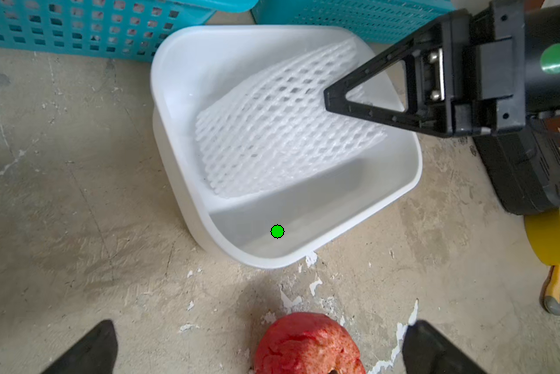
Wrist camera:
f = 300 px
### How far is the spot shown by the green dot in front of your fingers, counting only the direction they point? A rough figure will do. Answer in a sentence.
Only counting the approach direction, the spot shown by the green dot is forward of the fingertip plane by 15 cm.

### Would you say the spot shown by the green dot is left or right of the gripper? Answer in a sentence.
For alignment with the spot shown by the green dot, the direction of travel is right.

